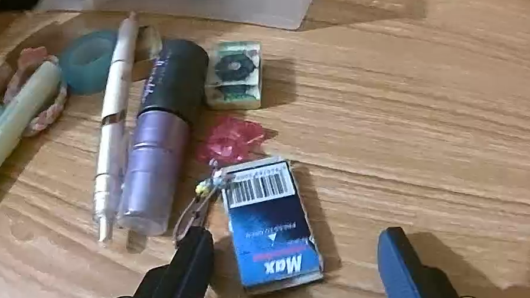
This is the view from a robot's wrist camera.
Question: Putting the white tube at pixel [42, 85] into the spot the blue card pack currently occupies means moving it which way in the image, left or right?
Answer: right

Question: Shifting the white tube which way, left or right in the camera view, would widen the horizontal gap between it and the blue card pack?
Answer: left

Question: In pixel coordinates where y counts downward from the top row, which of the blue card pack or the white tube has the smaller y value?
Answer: the white tube

